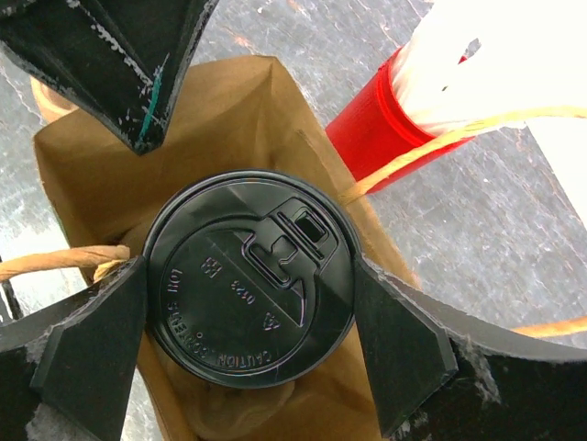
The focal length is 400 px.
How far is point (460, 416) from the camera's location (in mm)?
73

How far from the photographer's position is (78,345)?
0.08m

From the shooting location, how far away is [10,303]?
0.34 meters

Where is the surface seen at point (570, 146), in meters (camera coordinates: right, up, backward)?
(0.400, 0.107, -0.614)

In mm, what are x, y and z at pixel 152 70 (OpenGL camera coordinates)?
(-48, 51, -131)

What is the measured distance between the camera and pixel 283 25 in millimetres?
521

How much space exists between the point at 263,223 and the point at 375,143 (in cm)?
28.0

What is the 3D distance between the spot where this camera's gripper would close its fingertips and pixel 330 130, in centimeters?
34.8

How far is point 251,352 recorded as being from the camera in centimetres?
14.7

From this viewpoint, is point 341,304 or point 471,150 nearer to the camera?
point 341,304

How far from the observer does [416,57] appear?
32.3cm

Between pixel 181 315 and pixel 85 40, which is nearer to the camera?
pixel 85 40

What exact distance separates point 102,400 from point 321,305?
80 millimetres

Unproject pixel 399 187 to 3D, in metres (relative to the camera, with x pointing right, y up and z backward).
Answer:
(0.134, 0.042, -0.522)

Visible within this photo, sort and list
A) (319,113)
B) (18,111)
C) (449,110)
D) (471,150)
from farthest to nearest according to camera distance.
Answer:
(471,150) > (319,113) > (18,111) > (449,110)

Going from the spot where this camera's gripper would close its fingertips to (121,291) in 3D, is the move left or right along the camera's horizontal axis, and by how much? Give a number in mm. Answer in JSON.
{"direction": "left", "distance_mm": 33}

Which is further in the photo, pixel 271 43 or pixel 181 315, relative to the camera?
pixel 271 43

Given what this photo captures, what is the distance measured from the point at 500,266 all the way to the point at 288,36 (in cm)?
41.0

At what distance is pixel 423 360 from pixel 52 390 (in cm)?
7.6

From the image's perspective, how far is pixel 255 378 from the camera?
0.483ft

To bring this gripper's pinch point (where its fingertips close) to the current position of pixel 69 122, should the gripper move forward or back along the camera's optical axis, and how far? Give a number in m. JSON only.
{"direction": "forward", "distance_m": 0.030}

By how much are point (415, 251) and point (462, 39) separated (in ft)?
0.89

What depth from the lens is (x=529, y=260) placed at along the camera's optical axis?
1.853 feet

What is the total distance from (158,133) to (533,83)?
26.6 centimetres

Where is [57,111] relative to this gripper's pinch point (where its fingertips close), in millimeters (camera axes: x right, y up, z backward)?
(-190, 112, -177)

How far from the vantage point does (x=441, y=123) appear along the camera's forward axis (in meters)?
0.35

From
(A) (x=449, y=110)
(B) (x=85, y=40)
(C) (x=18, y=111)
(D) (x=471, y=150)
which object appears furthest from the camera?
(D) (x=471, y=150)
